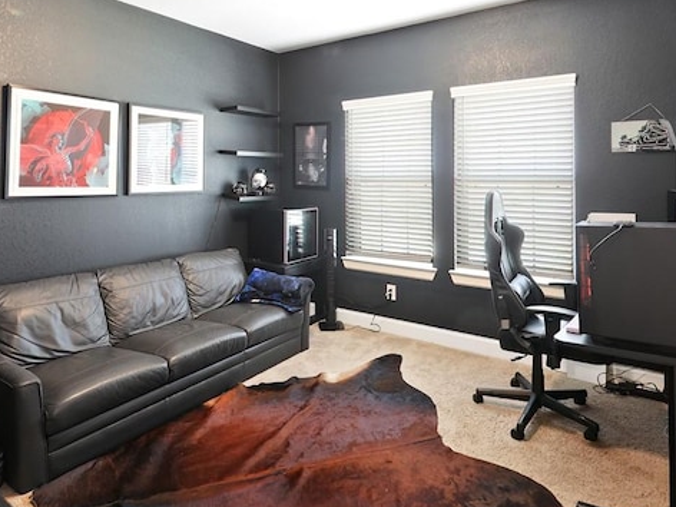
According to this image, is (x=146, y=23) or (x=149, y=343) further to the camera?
(x=146, y=23)

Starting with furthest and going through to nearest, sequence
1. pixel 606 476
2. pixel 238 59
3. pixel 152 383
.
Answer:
pixel 238 59 → pixel 152 383 → pixel 606 476

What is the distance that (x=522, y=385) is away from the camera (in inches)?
124

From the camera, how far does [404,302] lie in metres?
4.43

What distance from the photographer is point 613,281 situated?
1.86 meters

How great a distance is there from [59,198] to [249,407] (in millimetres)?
1933

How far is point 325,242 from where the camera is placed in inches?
187

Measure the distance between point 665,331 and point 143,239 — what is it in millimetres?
3499

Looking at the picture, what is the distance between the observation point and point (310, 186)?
16.1 ft

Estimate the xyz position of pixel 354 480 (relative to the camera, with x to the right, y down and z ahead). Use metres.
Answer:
(0.08, 1.07, 2.26)

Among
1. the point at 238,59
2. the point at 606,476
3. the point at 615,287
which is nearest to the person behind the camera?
the point at 615,287

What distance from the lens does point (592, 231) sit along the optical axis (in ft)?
6.19

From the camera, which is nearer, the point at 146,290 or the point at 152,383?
the point at 152,383

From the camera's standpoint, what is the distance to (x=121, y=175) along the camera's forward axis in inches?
145

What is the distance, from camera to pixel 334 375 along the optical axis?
3.50m

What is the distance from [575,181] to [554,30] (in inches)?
44.1

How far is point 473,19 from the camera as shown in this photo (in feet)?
12.6

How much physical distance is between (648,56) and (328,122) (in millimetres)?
2678

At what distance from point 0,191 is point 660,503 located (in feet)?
12.9

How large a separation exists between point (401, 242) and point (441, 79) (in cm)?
146

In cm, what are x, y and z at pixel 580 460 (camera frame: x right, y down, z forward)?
(123, 105, 242)

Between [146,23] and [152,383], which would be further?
[146,23]

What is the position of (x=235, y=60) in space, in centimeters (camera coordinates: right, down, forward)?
(-97, -182, 456)
